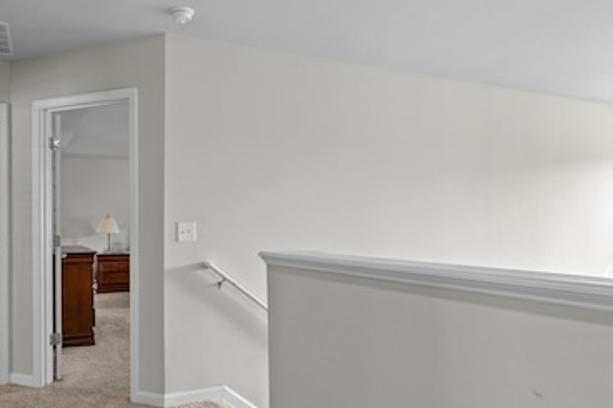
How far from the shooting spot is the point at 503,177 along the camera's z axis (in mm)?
5010

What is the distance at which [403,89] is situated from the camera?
438 cm

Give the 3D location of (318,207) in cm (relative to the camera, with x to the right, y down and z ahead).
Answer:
(7, 3, 384)

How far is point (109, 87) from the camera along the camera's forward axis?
10.7 ft

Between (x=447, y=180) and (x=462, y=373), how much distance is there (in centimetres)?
340

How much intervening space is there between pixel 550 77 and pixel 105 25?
12.0ft

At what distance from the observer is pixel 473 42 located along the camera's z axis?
3764 mm

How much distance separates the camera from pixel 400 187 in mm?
4325

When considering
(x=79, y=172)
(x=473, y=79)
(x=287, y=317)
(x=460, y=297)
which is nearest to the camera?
(x=460, y=297)

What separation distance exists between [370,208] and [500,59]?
1.45 metres

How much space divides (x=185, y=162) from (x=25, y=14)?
124 cm

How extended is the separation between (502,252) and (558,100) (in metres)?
1.64

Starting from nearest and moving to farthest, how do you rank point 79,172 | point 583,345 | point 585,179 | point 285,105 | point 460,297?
point 583,345 < point 460,297 < point 285,105 < point 585,179 < point 79,172

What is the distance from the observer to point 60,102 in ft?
10.9

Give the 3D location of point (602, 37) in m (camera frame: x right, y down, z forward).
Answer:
(1.91, -1.09, 3.82)

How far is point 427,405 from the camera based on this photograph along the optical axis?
4.76ft

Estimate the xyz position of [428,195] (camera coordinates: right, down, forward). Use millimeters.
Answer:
(981, -59, 4496)

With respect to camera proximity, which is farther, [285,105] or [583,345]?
[285,105]

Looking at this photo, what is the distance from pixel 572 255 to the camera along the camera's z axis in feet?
18.5

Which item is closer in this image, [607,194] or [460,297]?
[460,297]

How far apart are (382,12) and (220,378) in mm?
2468

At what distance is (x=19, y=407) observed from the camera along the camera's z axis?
2.88 metres
